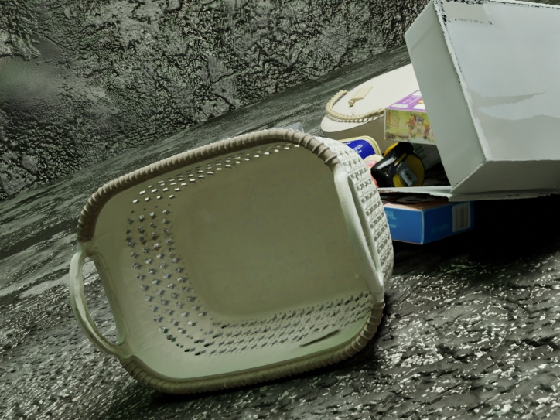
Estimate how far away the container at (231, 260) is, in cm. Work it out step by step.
Edge pixels: (71, 260), (394, 260)
Real span: about 26.3 cm
Span in the image = 394 - 71 = 323 px
Focal length: about 710 px
Distance from the camera = focal length * real span / span in the image = 710 * 26.3 / 323 = 57.8 cm
